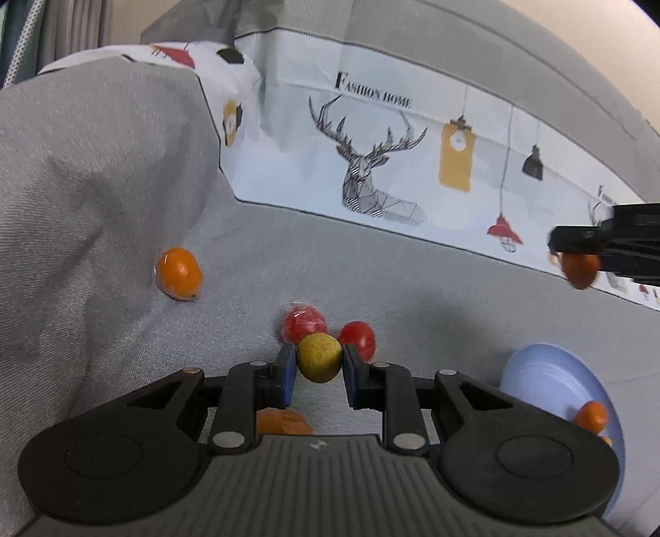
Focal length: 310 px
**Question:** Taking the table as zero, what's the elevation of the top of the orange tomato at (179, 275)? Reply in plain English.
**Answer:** It reaches 33 mm.

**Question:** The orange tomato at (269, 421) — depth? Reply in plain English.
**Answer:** The depth is 147 mm.

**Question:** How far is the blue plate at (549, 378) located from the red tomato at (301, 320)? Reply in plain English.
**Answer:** Looks like 260 mm.

